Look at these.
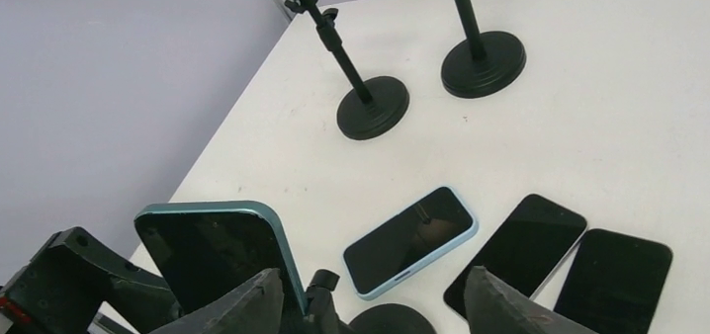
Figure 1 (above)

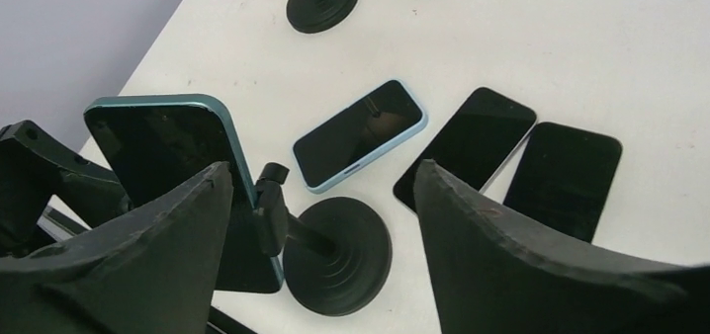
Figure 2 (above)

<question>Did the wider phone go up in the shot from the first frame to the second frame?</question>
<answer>yes</answer>
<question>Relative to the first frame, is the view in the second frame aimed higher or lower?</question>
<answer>lower</answer>
